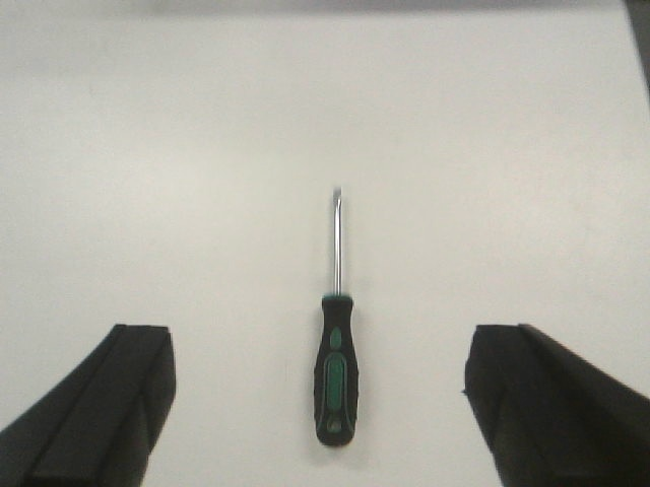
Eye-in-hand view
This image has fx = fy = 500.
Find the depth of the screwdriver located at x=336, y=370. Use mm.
346 millimetres
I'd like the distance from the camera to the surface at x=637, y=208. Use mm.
427 millimetres
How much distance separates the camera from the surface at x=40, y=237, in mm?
468 millimetres
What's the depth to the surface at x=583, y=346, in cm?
37.9 centimetres
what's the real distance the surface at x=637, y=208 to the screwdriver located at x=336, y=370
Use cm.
29.1 centimetres
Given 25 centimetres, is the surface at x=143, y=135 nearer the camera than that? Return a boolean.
false
